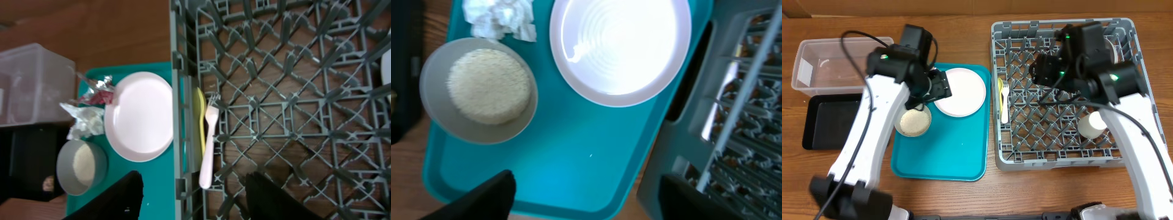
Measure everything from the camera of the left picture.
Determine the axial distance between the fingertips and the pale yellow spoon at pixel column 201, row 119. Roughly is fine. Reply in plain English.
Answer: The pale yellow spoon at pixel column 201, row 119 lies ahead of the gripper tips, along the gripper axis, by 233 millimeters.
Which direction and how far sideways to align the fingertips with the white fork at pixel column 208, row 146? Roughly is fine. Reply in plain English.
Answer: The side-to-side move that centers the gripper on the white fork at pixel column 208, row 146 is 24 millimeters right.
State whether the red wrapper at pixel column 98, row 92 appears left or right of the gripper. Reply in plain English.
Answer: To grasp the red wrapper at pixel column 98, row 92, the jaws have to slide left.
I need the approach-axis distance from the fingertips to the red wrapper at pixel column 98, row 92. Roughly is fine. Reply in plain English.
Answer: Along where the gripper points, the separation between its tips and the red wrapper at pixel column 98, row 92 is 331 millimeters.
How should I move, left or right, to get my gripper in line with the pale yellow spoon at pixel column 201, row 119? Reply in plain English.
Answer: The pale yellow spoon at pixel column 201, row 119 lies to the gripper's right.
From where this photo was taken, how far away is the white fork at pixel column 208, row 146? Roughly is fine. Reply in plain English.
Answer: The white fork at pixel column 208, row 146 has a depth from the camera of 331 millimeters.
